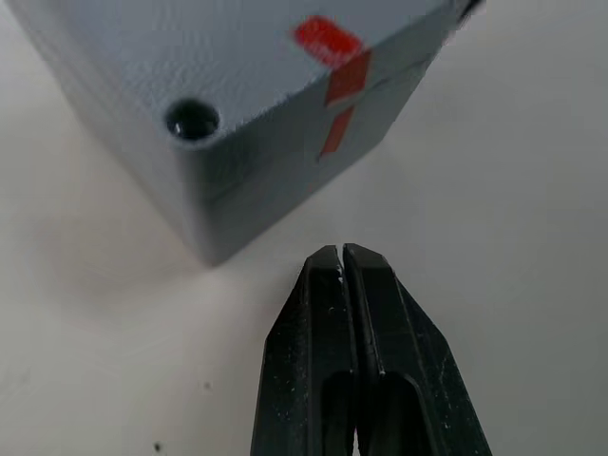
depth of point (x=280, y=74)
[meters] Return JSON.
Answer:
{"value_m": 0.062}
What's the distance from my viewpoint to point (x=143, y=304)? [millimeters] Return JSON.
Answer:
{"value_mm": 100}
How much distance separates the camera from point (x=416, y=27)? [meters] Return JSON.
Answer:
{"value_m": 0.075}
